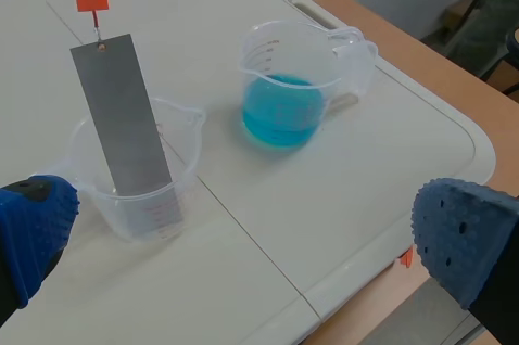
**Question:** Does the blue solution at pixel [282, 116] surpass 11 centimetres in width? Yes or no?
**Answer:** No.

